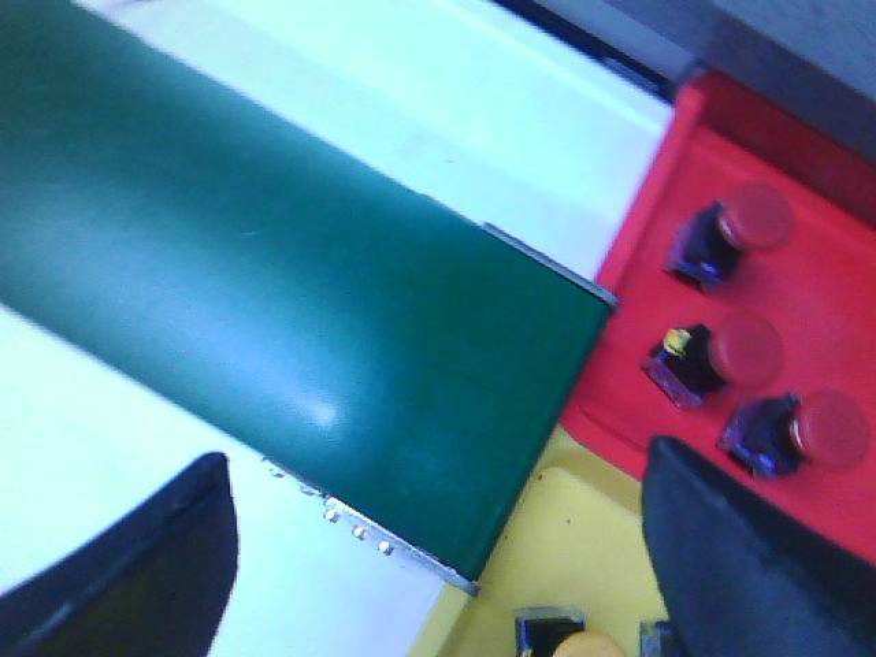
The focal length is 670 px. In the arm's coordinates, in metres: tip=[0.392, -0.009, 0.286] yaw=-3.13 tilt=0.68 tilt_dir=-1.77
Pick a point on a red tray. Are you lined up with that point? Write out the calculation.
Red tray: pixel (808, 330)
Spot straight below the gripper: (377, 516)
Gap right in the image ≈ 0.280 m
Gap up in the image ≈ 0.111 m
Image right, in the arm's axes = (cos(yaw), sin(yaw)) = (cos(-3.13), sin(-3.13)) = (-1.000, -0.012)
Image up, in the arm's axes = (-sin(yaw), cos(yaw)) = (0.012, -1.000)
Move = gap right × image right + gap up × image up = 0.280 × (-1.000, -0.012) + 0.111 × (0.012, -1.000) = (-0.279, -0.114) m
Target = tip + move = (0.392, -0.009) + (-0.279, -0.114) = (0.113, -0.123) m
Length of the move = √((-0.279)² + (-0.114)²) = 0.301 m
Lined up (within 0.02 m)? 0.301 ≥ 0.02, so no
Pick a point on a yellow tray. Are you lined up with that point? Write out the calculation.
Yellow tray: pixel (561, 549)
Spot straight below the gripper: (377, 516)
Gap right in the image ≈ 0.109 m
Gap up in the image ≈ -0.018 m
Image right, in the arm's axes = (cos(yaw), sin(yaw)) = (cos(-3.13), sin(-3.13)) = (-1.000, -0.012)
Image up, in the arm's axes = (-sin(yaw), cos(yaw)) = (0.012, -1.000)
Move = gap right × image right + gap up × image up = 0.109 × (-1.000, -0.012) + (-0.018) × (0.012, -1.000) = (-0.109, 0.017) m
Target = tip + move = (0.392, -0.009) + (-0.109, 0.017) = (0.283, 0.008) m
Length of the move = √((-0.109)² + 0.017²) = 0.110 m
Lined up (within 0.02 m)? 0.110 ≥ 0.02, so no
